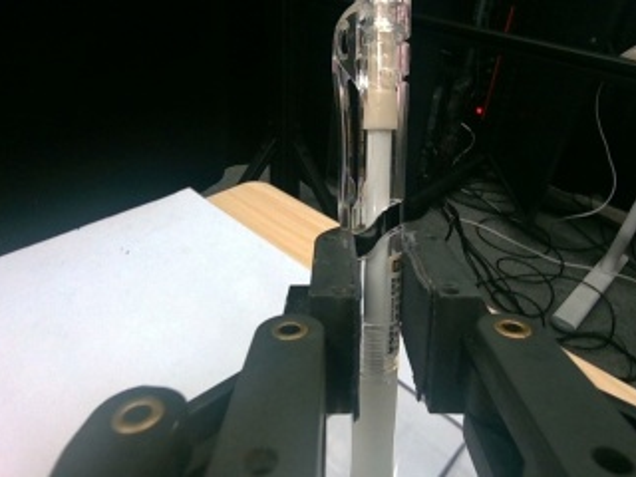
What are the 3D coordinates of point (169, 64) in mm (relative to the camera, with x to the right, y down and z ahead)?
(-242, -286, 719)

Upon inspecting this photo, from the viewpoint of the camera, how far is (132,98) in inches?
27.44

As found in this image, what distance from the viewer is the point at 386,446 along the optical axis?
0.101m

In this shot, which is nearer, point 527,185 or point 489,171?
point 527,185

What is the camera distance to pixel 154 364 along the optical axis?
0.298 meters

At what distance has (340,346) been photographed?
0.077m

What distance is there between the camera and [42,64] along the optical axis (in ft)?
1.956

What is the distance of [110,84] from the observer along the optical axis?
0.666m

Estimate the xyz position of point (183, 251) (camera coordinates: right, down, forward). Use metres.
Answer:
(-0.121, 0.012, 0.398)

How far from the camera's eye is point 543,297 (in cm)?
134.4

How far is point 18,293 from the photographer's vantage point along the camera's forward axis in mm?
347

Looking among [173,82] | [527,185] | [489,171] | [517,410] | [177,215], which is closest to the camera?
[517,410]

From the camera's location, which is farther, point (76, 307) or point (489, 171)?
point (489, 171)

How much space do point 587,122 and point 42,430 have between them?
1931mm

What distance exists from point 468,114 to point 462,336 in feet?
6.113

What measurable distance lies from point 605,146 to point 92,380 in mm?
1894

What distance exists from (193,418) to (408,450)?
0.228m

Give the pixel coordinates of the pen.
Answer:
[376, 110]
